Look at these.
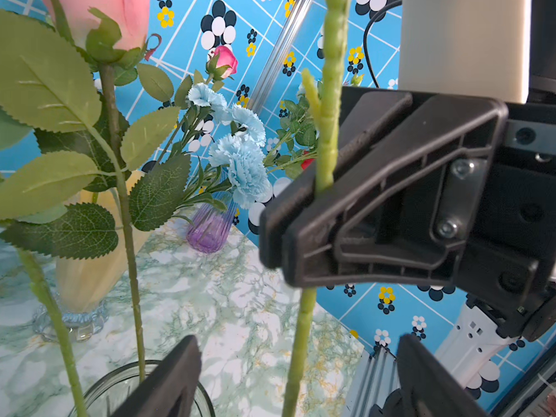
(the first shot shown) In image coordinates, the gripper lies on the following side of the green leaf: right.
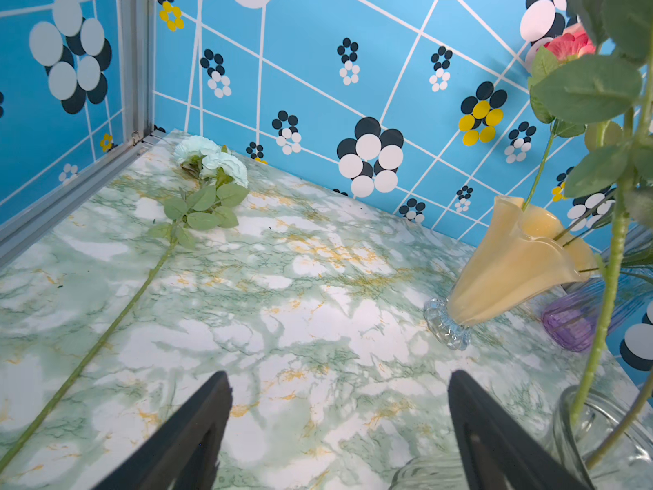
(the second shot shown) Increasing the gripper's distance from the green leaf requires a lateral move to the left.
